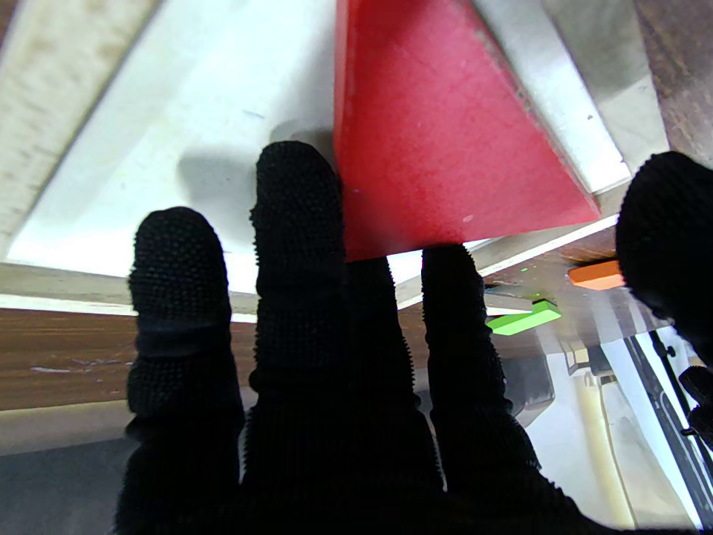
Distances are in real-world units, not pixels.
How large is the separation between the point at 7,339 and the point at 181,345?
5.19 inches

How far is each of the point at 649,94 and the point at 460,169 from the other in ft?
0.140

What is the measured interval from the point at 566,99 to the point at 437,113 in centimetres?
3.5

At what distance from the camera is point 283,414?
7.6 centimetres

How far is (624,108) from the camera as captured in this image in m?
0.091

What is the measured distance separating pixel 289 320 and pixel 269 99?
0.041 m

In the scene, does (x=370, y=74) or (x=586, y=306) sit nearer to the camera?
(x=370, y=74)

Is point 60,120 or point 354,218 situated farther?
point 354,218

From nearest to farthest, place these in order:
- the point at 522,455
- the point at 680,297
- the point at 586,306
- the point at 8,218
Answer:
the point at 680,297, the point at 8,218, the point at 522,455, the point at 586,306

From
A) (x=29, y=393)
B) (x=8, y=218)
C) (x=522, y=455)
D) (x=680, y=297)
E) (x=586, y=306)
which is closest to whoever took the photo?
(x=680, y=297)

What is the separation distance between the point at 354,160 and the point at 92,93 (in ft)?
0.153

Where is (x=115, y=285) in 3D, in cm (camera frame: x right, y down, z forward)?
(-7.6, 0.6, 12.8)

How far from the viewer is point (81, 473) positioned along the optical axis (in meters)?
0.358

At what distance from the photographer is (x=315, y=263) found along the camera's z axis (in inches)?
3.02

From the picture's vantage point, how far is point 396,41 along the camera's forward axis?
63 mm

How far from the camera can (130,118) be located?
0.072 m

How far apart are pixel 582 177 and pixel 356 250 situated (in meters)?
0.071

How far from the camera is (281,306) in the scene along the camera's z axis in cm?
8.0

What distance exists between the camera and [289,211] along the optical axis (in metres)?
0.076

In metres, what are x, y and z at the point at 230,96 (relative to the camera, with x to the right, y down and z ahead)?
(-0.022, -0.030, 0.072)

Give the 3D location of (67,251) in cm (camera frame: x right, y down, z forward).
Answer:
(-7.6, -0.4, 10.7)

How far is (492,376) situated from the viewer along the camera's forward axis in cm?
11.6

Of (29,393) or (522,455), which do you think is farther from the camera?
(29,393)
